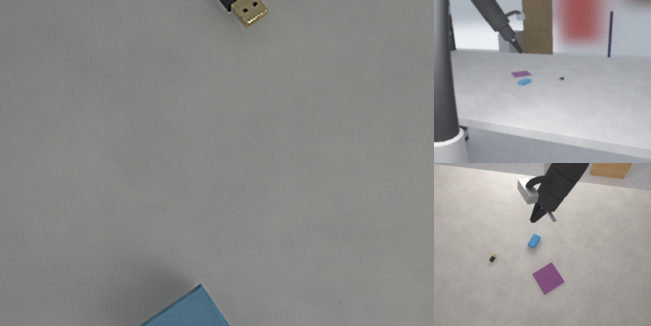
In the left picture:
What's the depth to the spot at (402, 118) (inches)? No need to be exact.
Maybe 11 in.
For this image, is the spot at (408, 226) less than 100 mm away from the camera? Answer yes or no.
no
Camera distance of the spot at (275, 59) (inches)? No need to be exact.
Somewhere near 11 in.
